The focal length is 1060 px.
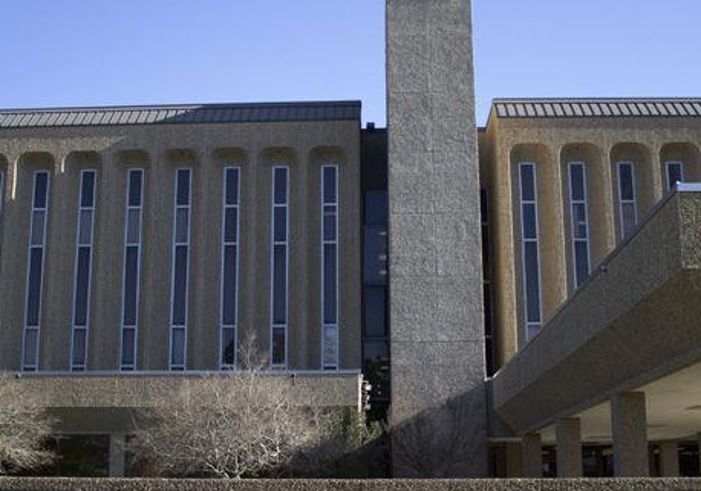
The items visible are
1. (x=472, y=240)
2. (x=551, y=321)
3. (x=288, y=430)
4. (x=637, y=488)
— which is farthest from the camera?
(x=472, y=240)

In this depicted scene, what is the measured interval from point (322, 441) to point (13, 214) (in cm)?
1814

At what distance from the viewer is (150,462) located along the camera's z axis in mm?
37377

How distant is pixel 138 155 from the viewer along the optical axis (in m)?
44.9

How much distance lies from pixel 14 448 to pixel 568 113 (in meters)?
25.1

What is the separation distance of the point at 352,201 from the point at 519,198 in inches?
269

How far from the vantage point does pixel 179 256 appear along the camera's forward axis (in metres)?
43.7

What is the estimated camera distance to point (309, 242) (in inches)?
1713

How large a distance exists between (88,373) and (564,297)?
1840 centimetres

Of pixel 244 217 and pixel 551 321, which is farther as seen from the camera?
pixel 244 217

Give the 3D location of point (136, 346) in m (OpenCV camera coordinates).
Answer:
(-8.64, 4.09, 42.81)

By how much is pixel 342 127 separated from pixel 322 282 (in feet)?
21.4

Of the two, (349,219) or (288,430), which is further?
(349,219)

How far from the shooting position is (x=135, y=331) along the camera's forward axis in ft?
141

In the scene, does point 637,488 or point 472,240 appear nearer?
point 637,488

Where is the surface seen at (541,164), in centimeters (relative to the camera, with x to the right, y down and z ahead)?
(788, -335, 4376)

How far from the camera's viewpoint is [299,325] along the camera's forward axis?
42.4 meters

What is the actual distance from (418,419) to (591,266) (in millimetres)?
10270

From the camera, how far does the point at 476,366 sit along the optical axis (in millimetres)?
38324

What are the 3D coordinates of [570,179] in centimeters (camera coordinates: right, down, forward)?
(910, -273, 4380)

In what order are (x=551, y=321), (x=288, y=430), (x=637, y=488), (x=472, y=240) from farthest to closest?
(x=472, y=240)
(x=288, y=430)
(x=551, y=321)
(x=637, y=488)

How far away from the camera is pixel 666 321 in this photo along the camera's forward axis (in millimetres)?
14766

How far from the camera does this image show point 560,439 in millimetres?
25736
